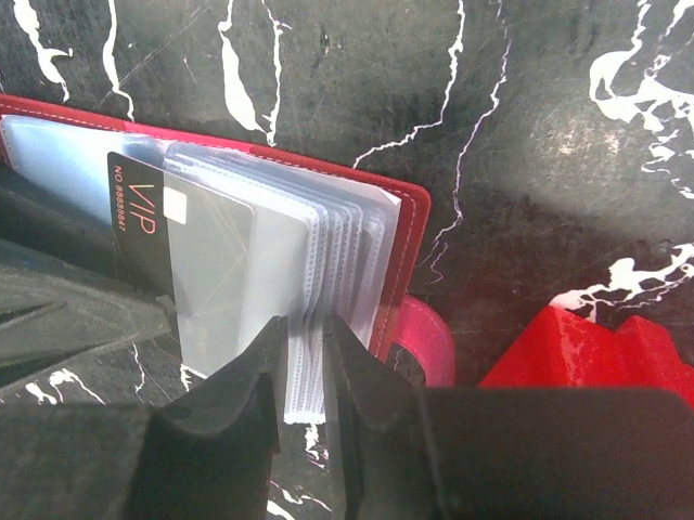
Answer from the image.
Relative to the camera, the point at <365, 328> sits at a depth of 16 centimetres.
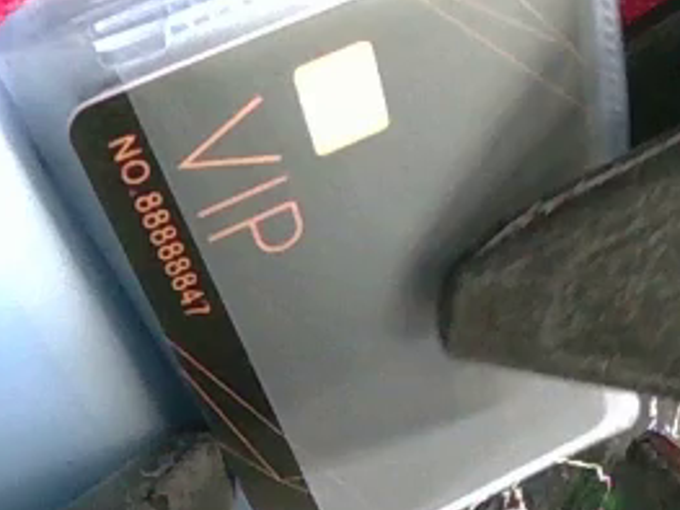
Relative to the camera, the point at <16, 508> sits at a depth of 12 centimetres.
